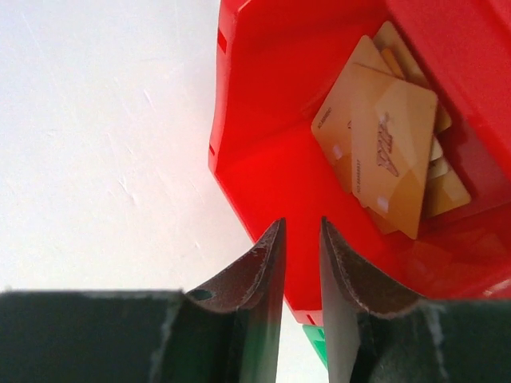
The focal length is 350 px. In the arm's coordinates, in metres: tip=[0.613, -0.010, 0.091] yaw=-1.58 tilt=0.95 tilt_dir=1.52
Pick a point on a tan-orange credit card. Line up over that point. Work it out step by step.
Tan-orange credit card: at (394, 107)
Spot straight below the gripper: (403, 171)
Gap right in the picture: about -0.016 m
Gap up in the picture: about 0.029 m
Picture right, in the arm's axes = (cos(yaw), sin(yaw)) = (cos(-1.58), sin(-1.58)) = (-0.009, -1.000)
Picture up, in the arm's axes = (-sin(yaw), cos(yaw)) = (1.000, -0.009)
Move = gap right * picture right + gap up * picture up = -0.016 * (-0.009, -1.000) + 0.029 * (1.000, -0.009) = (0.029, 0.016) m
New position = tip + move = (0.613, -0.010) + (0.029, 0.016) = (0.642, 0.006) m
Distance to move = sqrt(0.029^2 + 0.016^2) = 0.033 m
Lined up before moving (within 0.02 m)? 0.033 >= 0.02, so no
